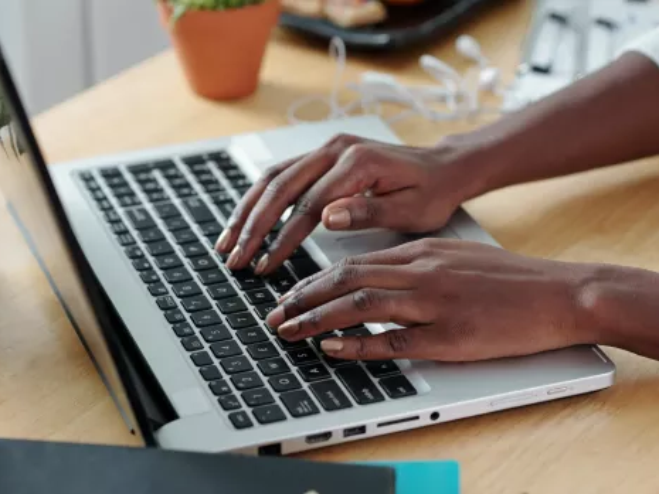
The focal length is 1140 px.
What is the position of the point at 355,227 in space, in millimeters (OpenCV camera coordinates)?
(23, -18, 1021)

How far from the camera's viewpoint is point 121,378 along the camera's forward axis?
2.34ft

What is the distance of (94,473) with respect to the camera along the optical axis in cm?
67

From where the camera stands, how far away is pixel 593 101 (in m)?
1.17

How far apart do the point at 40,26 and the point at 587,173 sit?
3.79 ft

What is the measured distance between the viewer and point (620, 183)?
1.17m

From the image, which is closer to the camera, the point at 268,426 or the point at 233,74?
the point at 268,426

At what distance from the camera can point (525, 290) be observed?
2.92 feet

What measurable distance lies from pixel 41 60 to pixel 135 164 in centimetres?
97

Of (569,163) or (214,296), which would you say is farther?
(569,163)

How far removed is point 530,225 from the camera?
110 cm

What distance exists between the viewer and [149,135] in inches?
48.9

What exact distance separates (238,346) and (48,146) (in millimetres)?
444

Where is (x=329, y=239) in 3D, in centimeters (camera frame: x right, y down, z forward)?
(0, -1, 104)

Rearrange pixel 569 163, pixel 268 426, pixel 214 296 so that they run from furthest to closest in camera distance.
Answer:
1. pixel 569 163
2. pixel 214 296
3. pixel 268 426

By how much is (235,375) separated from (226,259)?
183 millimetres

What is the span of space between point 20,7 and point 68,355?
3.86 feet

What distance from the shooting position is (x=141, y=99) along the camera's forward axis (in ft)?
4.31

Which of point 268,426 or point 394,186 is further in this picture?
point 394,186

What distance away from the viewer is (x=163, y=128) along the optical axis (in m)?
1.26

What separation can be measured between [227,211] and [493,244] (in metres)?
0.25

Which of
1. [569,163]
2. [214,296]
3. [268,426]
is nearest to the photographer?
[268,426]

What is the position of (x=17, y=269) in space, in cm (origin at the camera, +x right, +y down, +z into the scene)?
(-28, 2, 102)
